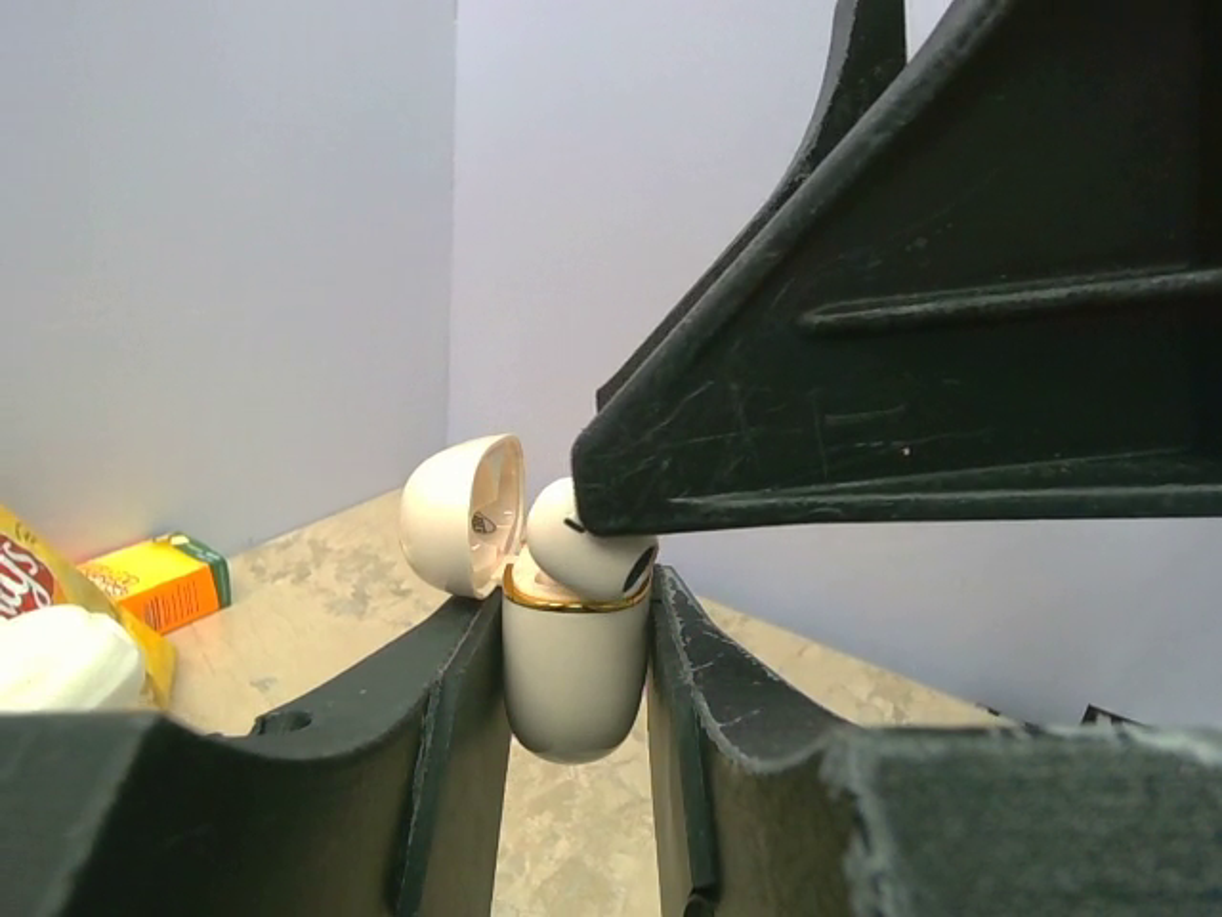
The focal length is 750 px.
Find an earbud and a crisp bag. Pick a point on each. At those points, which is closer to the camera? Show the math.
Earbud: pixel (600, 568), depth ~ 10.2 cm
Crisp bag: pixel (35, 577), depth ~ 44.5 cm
Comparison: 10.2 < 44.5
Closer: earbud
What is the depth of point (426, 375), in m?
0.875
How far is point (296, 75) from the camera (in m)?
0.631
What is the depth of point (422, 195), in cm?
79.1
